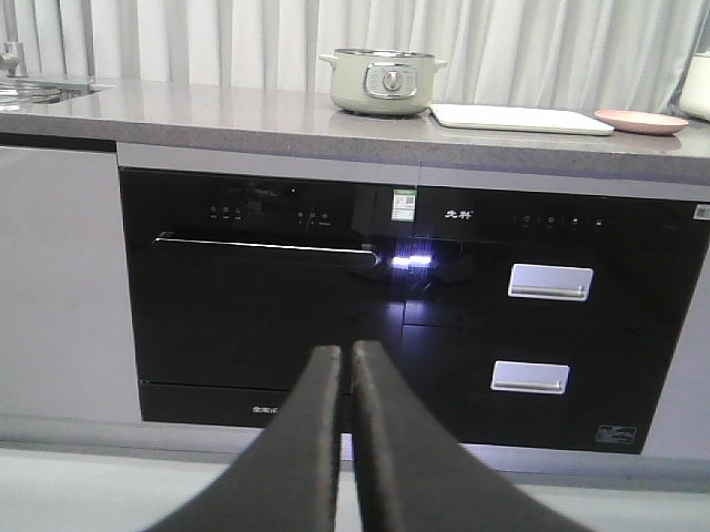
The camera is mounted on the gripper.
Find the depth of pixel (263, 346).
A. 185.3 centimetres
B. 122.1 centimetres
B.
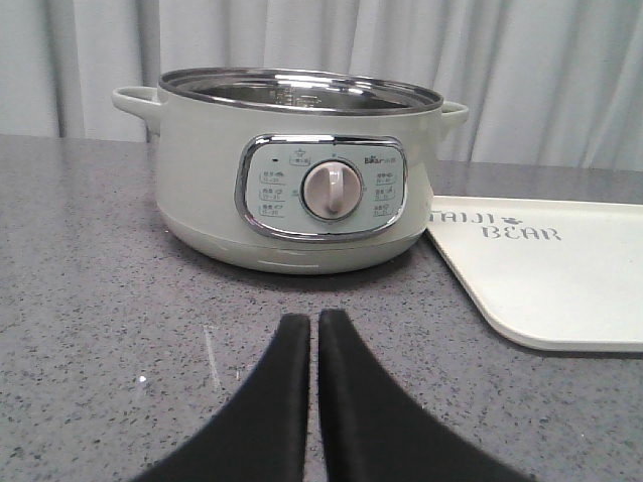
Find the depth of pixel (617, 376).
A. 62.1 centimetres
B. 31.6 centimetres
B.
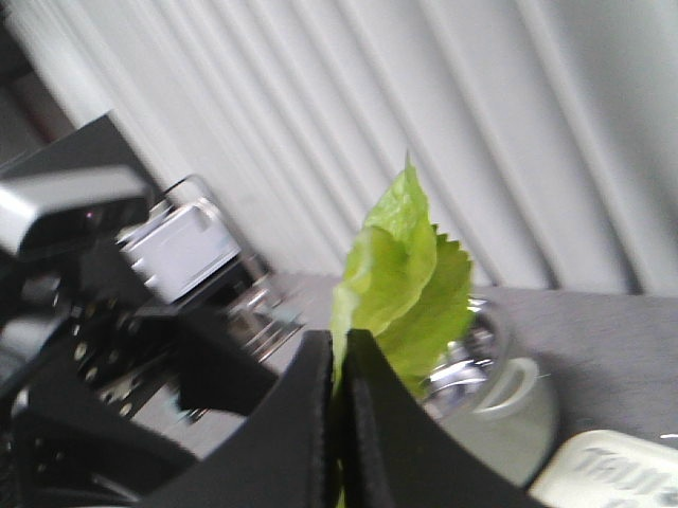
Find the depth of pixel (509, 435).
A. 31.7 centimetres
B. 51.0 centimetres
B.
